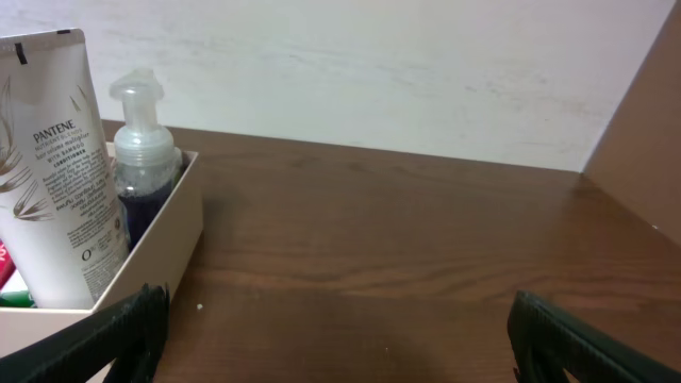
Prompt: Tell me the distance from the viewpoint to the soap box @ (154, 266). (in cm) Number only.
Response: 24.4

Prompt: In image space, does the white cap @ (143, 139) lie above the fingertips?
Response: yes

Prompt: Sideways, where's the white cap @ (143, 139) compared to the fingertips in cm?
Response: 14.5 to the left

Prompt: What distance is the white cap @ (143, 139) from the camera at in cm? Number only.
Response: 25.4

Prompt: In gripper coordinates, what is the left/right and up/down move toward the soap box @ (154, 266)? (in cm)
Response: 13.1 to the left and 8.0 down

